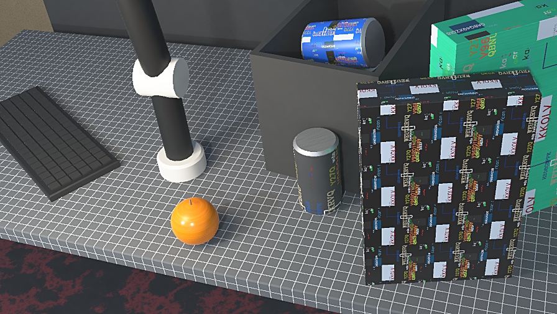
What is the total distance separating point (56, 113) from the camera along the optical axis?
4.221ft

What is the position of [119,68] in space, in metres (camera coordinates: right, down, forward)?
(-0.341, -0.190, 1.435)

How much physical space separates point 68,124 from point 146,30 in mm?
394

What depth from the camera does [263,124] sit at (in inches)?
41.45

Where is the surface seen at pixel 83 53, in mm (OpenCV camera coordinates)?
(-438, -232, 1506)

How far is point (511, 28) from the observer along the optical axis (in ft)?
2.515

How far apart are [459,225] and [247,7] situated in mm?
848

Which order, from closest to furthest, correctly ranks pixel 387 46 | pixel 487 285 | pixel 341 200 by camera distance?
1. pixel 487 285
2. pixel 341 200
3. pixel 387 46

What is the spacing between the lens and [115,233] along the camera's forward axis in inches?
40.60

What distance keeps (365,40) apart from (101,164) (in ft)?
1.638

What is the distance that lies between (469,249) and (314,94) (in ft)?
0.994

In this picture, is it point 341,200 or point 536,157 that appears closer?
point 536,157

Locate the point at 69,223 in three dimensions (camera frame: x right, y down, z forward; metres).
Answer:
(-0.331, 0.105, 1.060)

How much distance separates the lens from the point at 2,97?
4.556 ft

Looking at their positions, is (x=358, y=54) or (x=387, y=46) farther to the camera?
(x=387, y=46)

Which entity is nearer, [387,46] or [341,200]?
[341,200]

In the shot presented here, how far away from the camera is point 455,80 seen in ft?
2.443

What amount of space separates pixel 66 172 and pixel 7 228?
134 millimetres

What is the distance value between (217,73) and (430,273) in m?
0.674

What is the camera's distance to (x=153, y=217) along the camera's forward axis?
41.40 inches

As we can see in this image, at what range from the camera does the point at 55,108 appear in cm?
130.1

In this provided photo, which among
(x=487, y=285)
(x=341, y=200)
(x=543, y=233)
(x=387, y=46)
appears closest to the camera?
(x=487, y=285)

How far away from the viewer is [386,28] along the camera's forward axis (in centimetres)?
118.4
